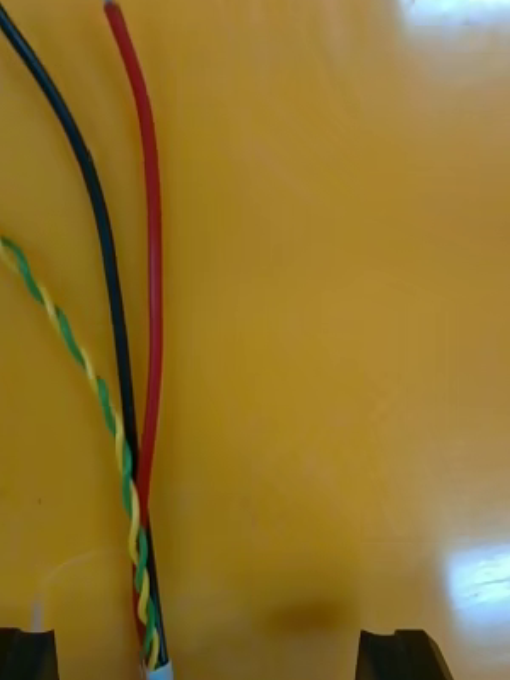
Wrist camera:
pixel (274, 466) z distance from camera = 4.2 in
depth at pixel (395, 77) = 3.6 in
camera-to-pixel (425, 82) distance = 3.7 in
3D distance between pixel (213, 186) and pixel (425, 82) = 1.3 in
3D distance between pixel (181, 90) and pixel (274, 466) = 2.3 in
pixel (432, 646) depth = 3.9 in
